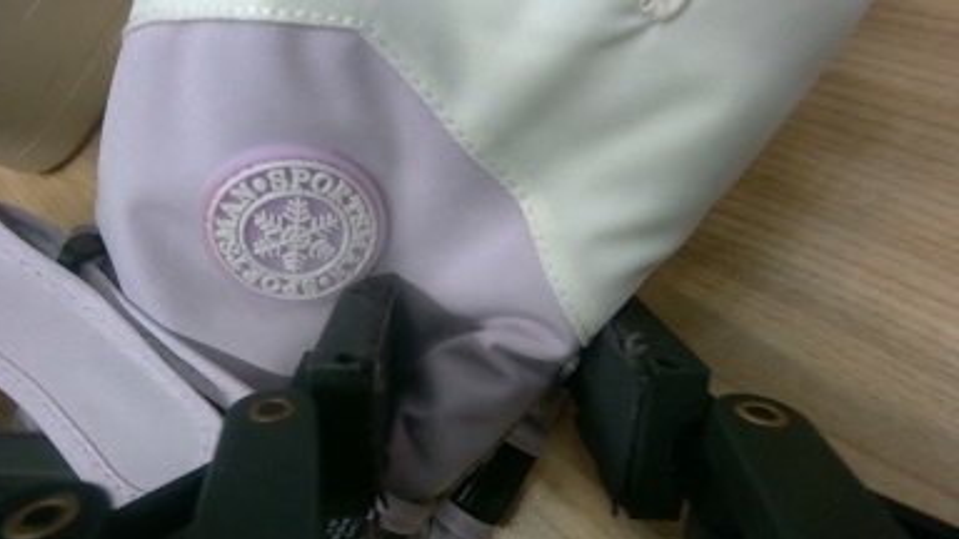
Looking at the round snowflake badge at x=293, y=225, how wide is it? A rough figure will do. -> 29 mm
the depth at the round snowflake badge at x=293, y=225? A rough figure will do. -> 88 mm
